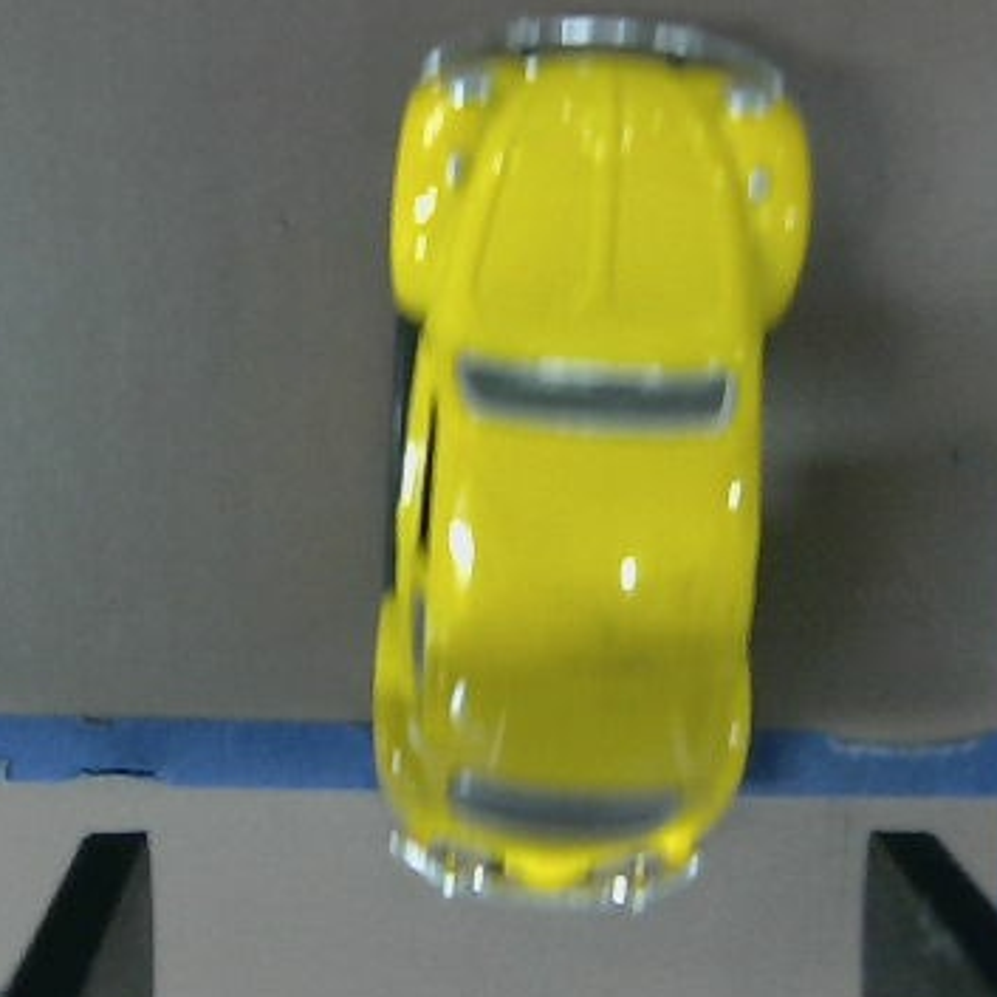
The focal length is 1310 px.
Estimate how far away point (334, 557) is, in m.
0.178
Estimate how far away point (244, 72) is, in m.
0.167
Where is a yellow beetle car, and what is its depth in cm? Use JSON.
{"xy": [603, 204], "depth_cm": 13.8}
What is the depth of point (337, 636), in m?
0.180
